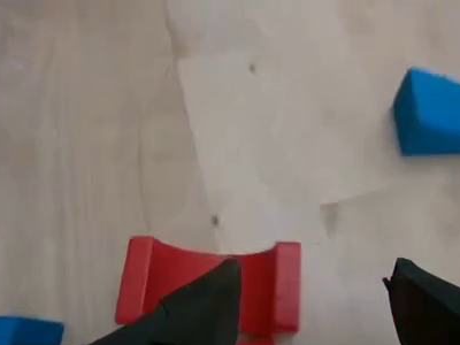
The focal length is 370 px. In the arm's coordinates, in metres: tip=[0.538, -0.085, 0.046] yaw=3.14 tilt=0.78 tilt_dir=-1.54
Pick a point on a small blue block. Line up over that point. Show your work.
Small blue block: pixel (455, 113)
Going straight down, the gripper lands at: (316, 300)
Error right in the picture ~ 0.062 m
Error up in the picture ~ 0.076 m
Picture right, in the arm's axes = (cos(yaw), sin(yaw)) = (cos(3.14), sin(3.14)) = (-1.000, 0.002)
Picture up, in the arm's axes = (-sin(yaw), cos(yaw)) = (-0.002, -1.000)
Move = error right * picture right + error up * picture up = 0.062 * (-1.000, 0.002) + 0.076 * (-0.002, -1.000) = (-0.062, -0.076) m
Target = tip + move = (0.538, -0.085) + (-0.062, -0.076) = (0.476, -0.161) m
Length of the move = sqrt((-0.062)**2 + (-0.076)**2) = 0.098 m
Lined up to begin with (within 0.02 m)? 0.098 >= 0.02, so no
